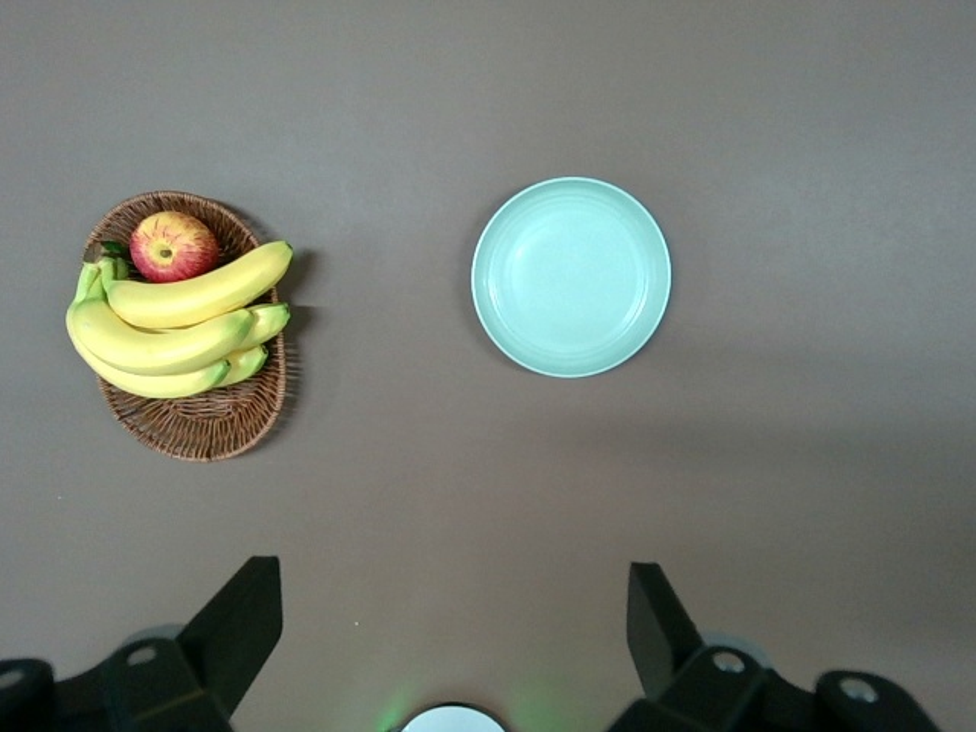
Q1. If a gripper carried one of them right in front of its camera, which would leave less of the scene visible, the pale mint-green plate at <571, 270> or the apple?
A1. The pale mint-green plate

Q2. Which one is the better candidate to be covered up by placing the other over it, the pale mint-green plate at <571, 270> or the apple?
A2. The apple

